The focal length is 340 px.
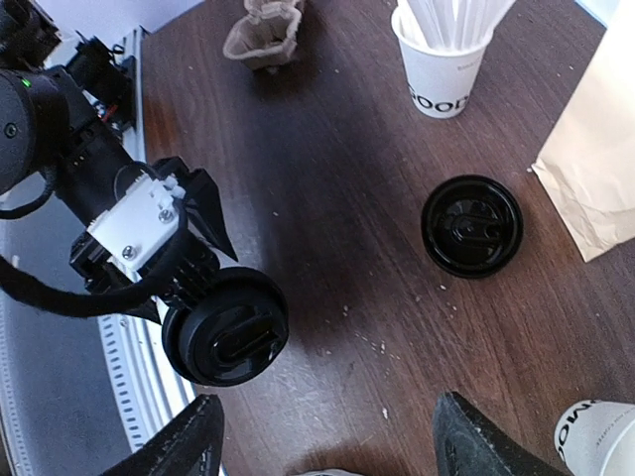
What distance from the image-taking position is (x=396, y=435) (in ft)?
0.854

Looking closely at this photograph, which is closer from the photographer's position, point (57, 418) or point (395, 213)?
point (395, 213)

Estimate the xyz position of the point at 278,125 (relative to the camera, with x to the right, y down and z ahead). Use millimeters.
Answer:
(-52, -129, 380)

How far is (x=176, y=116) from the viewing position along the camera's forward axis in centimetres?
43.3

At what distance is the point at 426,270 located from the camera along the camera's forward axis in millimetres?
295

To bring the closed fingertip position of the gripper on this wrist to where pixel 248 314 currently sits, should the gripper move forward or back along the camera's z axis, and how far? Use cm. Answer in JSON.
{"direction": "forward", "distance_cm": 10.5}

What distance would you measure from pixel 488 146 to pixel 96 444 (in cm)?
60.8

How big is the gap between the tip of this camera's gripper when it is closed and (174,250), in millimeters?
104

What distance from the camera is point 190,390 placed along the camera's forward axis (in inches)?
12.48

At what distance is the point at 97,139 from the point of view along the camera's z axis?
0.173m

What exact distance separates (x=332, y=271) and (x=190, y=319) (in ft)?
0.540

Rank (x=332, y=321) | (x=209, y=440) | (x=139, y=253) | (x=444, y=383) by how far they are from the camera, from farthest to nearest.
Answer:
(x=332, y=321), (x=444, y=383), (x=139, y=253), (x=209, y=440)

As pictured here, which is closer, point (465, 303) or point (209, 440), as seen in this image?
point (209, 440)

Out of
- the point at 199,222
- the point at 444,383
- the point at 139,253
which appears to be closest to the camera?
the point at 139,253

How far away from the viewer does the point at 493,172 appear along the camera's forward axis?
11.90 inches

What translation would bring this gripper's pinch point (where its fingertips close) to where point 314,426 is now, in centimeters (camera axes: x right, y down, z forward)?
(-1.0, 12.4, 18.8)

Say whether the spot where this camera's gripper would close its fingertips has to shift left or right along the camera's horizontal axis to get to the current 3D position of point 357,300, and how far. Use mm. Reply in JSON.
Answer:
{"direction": "right", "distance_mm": 31}

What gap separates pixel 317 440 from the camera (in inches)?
10.82

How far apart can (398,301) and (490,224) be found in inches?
4.24

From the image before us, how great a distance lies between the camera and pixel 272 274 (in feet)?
1.086

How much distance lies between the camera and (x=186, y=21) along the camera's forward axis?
51.3cm

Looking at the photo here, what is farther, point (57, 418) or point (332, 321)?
point (57, 418)

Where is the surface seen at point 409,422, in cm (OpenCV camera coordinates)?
(7.7, 16.7, 26.1)

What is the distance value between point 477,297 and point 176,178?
0.262 meters

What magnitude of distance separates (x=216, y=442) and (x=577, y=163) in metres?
0.291

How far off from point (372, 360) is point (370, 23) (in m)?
0.417

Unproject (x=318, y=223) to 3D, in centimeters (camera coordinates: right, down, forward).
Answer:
(-0.3, -1.2, 33.4)
